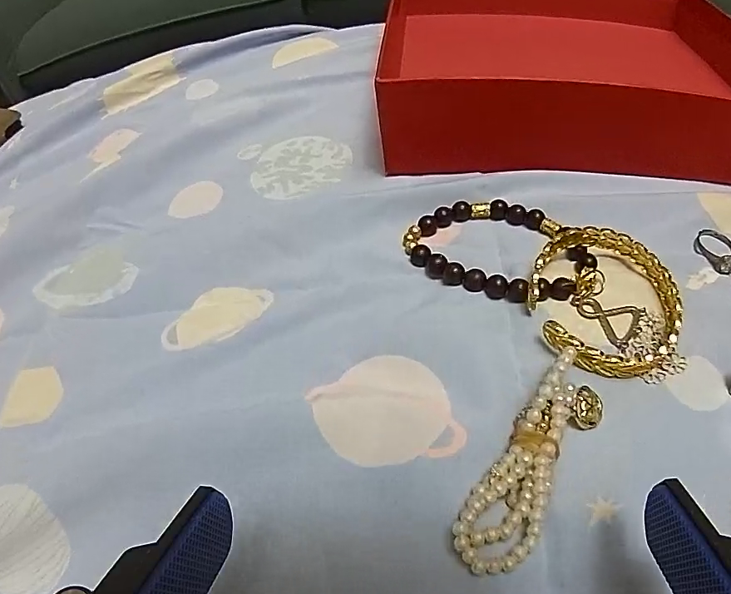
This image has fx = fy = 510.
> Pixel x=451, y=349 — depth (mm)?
Approx. 167 mm
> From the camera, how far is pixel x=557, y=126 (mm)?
Approx. 201 mm
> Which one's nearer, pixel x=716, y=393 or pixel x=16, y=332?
Pixel x=716, y=393
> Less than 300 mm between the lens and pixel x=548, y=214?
Yes
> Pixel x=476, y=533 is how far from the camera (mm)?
Approx. 124 mm
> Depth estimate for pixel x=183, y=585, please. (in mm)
Approx. 86 mm
